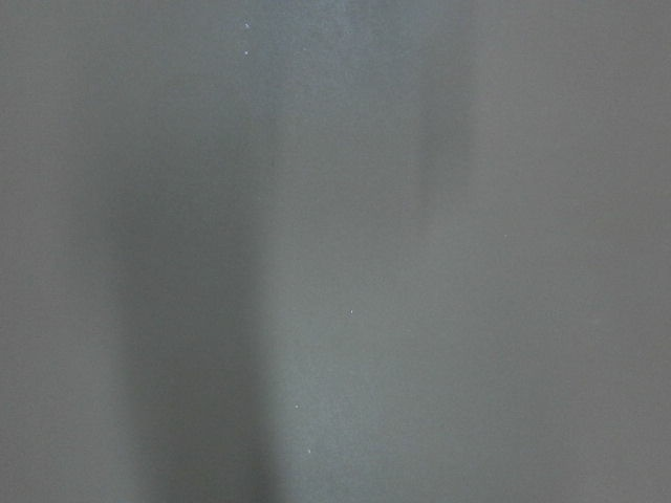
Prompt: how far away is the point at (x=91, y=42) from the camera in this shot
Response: I'd estimate 31.5 centimeters.

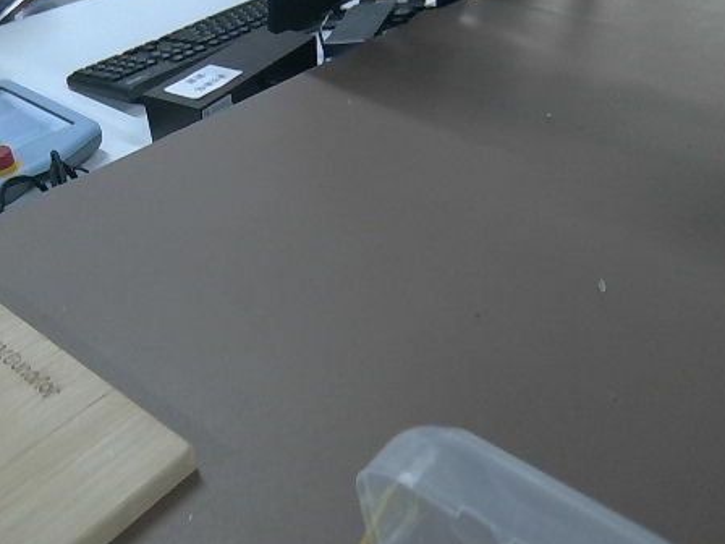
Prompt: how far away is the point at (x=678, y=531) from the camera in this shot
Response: I'd estimate 34.1 centimeters.

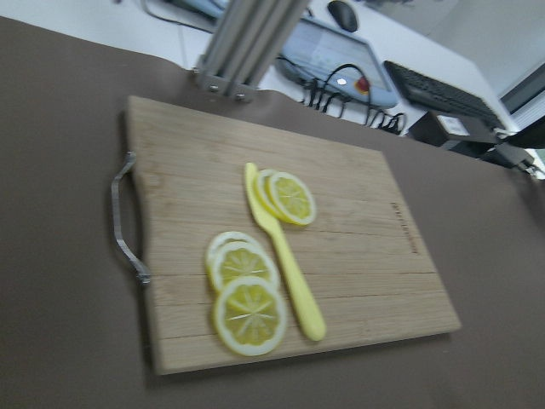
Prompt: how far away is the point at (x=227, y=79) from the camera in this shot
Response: I'd estimate 42.7 centimeters.

